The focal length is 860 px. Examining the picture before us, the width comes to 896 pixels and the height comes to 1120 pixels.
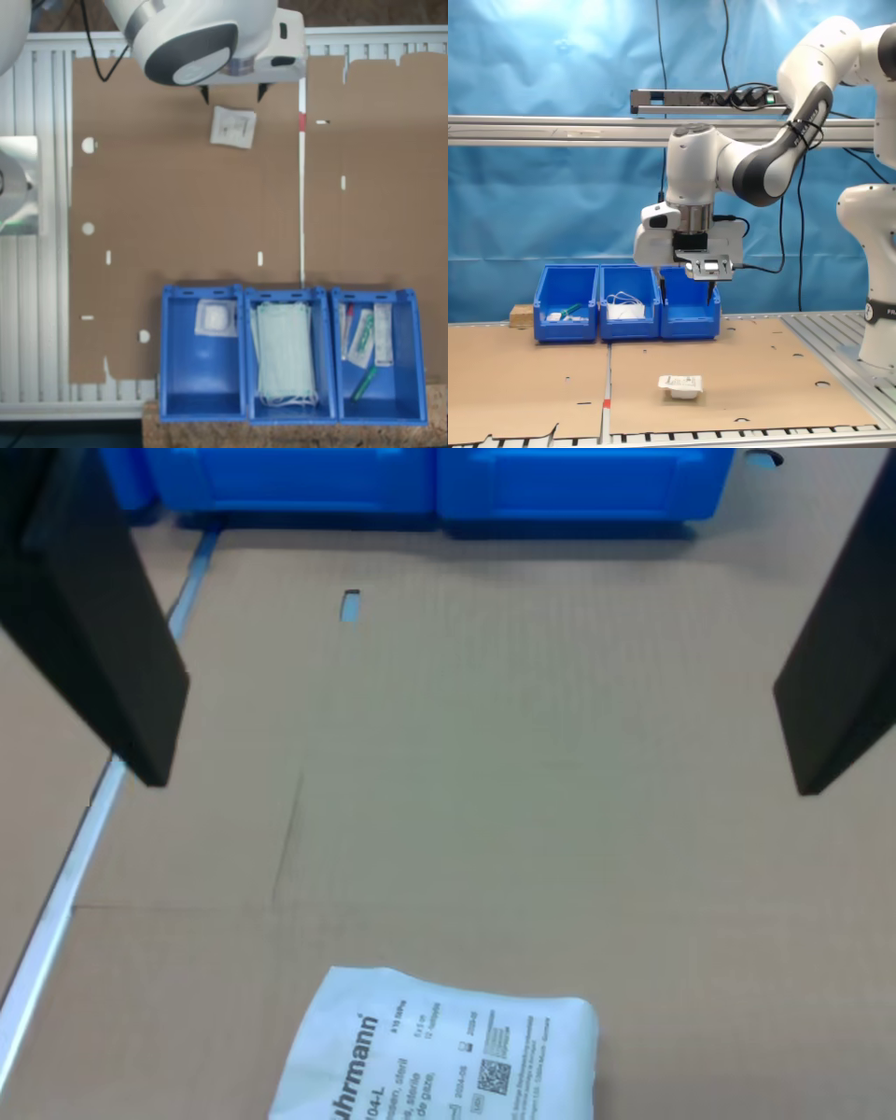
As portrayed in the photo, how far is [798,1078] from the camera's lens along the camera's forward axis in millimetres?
274

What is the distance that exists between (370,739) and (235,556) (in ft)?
0.533

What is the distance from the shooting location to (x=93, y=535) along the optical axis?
9.3 centimetres

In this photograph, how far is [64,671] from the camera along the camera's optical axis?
3.75 inches

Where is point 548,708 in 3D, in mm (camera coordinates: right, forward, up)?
(43, 390, 33)

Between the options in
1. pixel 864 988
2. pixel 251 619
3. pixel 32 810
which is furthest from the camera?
pixel 251 619

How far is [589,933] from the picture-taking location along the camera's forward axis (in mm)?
310

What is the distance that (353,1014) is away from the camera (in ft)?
0.825

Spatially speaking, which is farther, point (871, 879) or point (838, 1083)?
point (871, 879)

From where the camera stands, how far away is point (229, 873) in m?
0.328

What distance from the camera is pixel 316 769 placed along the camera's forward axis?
36.5 cm

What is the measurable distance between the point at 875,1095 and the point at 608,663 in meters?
0.217

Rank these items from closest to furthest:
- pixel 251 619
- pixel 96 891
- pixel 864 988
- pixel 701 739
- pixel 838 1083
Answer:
pixel 838 1083 < pixel 864 988 < pixel 96 891 < pixel 701 739 < pixel 251 619

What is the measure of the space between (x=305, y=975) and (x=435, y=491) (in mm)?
279

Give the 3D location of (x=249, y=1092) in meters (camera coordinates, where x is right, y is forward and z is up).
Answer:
(-0.063, 0.270, -0.097)

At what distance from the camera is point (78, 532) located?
0.090 m

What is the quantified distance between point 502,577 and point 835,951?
9.92 inches

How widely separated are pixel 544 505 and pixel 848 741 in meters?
0.384

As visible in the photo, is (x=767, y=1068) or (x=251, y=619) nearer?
(x=767, y=1068)

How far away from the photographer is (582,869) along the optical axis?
330 millimetres

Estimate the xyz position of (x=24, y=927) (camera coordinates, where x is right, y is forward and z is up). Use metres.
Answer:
(-0.152, 0.312, -0.052)

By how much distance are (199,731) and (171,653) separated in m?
0.271

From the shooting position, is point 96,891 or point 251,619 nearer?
point 96,891
